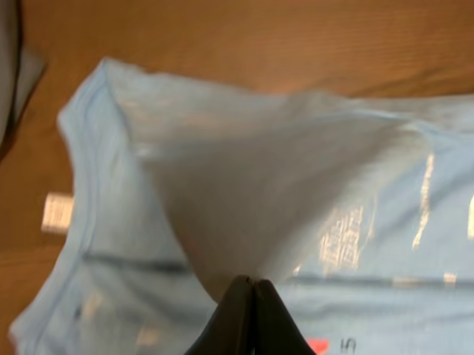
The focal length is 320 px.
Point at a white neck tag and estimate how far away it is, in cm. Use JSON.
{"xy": [55, 213], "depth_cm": 27.5}
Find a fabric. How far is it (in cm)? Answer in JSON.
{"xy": [264, 187], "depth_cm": 28.1}
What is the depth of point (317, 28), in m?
0.289
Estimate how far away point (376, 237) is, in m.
0.297
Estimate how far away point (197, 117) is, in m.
0.282
